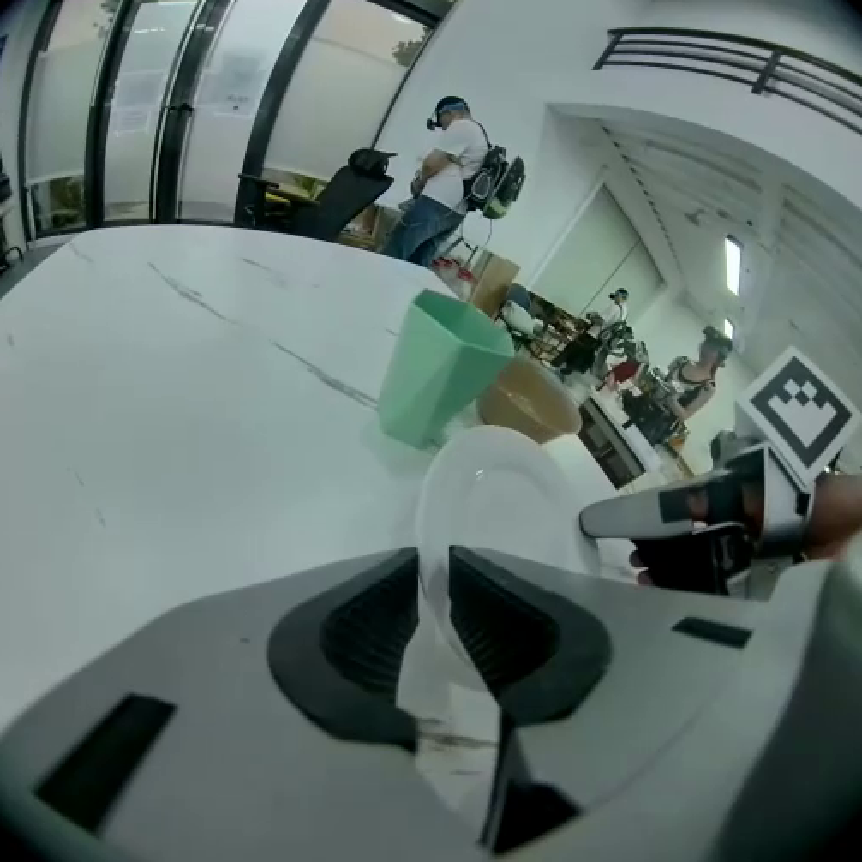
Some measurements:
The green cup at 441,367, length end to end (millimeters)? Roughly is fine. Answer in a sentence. It's about 106 millimetres long.
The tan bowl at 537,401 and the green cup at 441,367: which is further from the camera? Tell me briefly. The tan bowl.
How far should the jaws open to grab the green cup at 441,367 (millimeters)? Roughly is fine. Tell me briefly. Around 58 millimetres, I'd say.
